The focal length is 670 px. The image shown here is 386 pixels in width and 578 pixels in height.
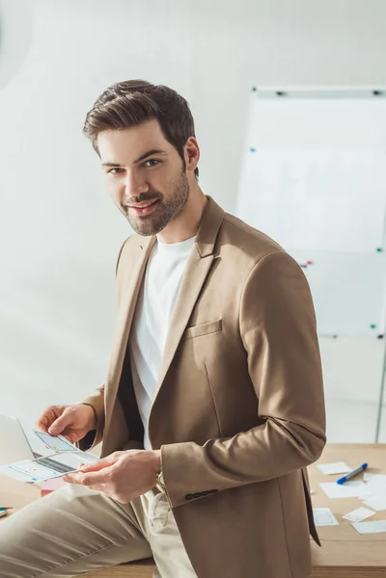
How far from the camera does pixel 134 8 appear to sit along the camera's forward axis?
3303mm

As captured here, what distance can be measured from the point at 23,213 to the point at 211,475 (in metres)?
2.53

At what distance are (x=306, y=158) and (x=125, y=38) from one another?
1087mm

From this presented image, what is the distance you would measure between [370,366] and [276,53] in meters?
1.64

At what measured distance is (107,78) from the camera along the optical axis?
3.37 m

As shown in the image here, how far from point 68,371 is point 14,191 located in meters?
0.98

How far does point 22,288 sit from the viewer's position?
11.6 feet

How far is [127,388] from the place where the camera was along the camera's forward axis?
1.57 metres

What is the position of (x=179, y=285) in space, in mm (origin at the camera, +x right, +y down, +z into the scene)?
(-31, -7, 1490)

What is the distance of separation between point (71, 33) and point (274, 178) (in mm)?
1255

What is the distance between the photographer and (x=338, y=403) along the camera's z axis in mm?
3498

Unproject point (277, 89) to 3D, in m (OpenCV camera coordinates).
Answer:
(0.40, -0.94, 3.18)

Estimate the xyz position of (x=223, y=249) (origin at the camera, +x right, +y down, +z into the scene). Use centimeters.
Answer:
(6, -8, 138)

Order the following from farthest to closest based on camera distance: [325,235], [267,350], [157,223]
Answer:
1. [325,235]
2. [157,223]
3. [267,350]

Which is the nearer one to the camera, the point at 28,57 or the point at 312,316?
the point at 312,316

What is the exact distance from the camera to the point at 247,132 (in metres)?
3.33

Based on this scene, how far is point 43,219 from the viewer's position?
3482 millimetres

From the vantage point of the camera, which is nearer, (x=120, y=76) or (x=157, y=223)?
(x=157, y=223)

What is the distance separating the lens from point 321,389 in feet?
4.18

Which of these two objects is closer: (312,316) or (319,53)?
(312,316)

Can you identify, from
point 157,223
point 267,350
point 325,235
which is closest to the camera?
point 267,350

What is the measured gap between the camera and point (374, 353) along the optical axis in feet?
11.3

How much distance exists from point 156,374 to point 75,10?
2473mm
